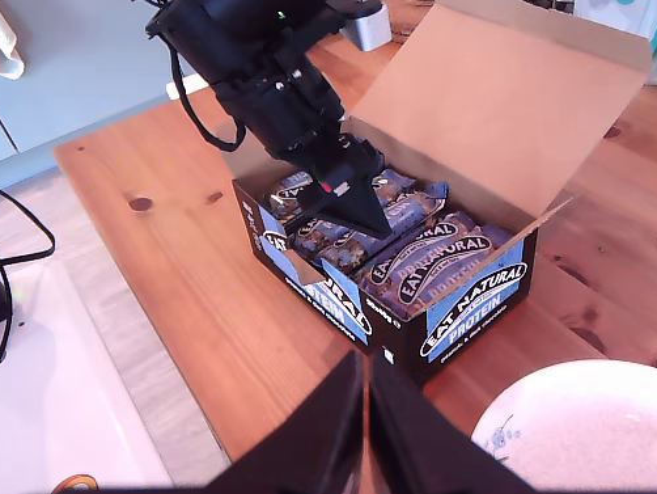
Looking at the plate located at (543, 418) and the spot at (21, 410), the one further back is the spot at (21, 410).
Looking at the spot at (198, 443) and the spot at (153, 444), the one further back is the spot at (198, 443).
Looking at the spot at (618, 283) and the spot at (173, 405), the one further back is the spot at (173, 405).
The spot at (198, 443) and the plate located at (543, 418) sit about 104.6 centimetres from each other.
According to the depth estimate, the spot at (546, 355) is 45.8 centimetres from the camera.
